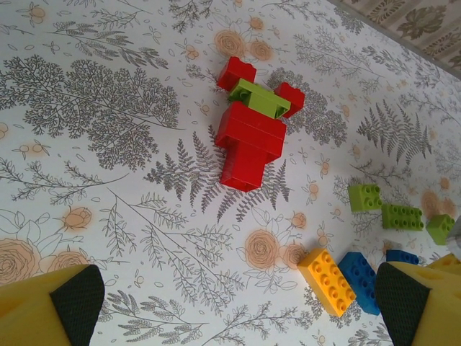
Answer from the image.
If this photo were flipped top-to-bottom, on which side would the orange-yellow brick @ 328,281 appear, right or left? Right
If this image were spun half a turn, would the gripper appear right of the orange-yellow brick @ 328,281? Yes
